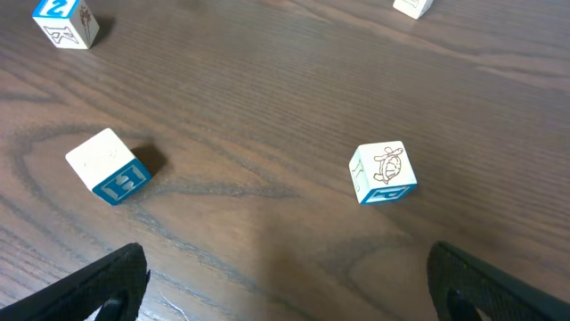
- Estimate the actual length of the block at (113, 174).
- 4.1cm
